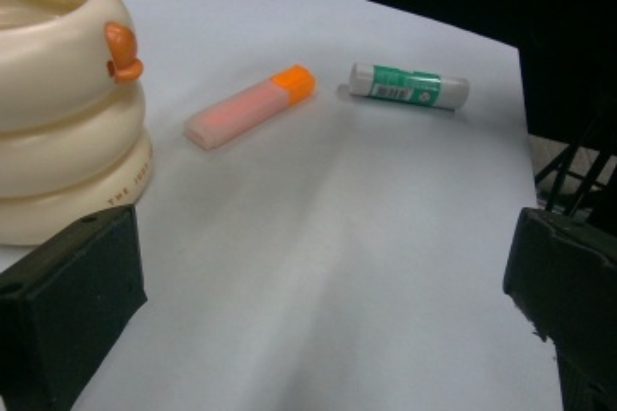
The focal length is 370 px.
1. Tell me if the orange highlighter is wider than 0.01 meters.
Yes.
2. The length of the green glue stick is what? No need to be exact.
0.10 meters.
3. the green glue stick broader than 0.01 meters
Yes.
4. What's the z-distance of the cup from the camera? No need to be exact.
0.13 meters.
